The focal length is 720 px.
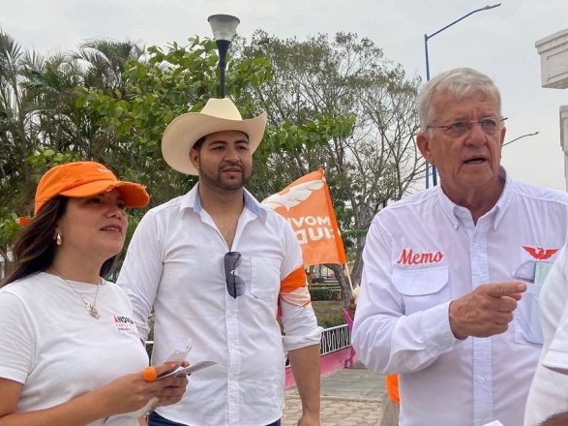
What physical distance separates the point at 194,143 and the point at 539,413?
277 cm

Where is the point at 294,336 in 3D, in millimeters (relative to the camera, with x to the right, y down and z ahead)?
(54, 617, 3617)

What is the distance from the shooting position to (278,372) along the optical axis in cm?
340

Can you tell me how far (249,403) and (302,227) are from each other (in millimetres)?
4922

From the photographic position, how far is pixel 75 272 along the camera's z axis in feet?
8.48

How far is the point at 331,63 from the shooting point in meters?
23.1

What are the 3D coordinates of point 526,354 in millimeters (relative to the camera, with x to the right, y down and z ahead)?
(752, 439, 2217)

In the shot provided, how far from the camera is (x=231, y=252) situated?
3.39 metres

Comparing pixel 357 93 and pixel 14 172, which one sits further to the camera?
pixel 357 93

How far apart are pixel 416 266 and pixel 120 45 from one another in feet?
52.6

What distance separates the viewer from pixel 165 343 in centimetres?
329

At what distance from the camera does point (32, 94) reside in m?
17.0

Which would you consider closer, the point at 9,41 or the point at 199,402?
the point at 199,402

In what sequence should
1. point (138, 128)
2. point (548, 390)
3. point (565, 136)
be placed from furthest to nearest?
point (565, 136)
point (138, 128)
point (548, 390)

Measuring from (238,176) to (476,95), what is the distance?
146 cm

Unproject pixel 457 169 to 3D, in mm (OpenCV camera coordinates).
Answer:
(580, -144, 2404)

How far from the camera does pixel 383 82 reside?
23.2 metres

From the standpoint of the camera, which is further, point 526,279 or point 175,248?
point 175,248

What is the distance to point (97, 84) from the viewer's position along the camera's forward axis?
653 inches

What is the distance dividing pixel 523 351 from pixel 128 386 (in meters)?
1.24

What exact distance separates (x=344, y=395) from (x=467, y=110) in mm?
8506

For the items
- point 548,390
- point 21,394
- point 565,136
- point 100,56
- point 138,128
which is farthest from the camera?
point 100,56

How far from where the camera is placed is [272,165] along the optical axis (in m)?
22.3
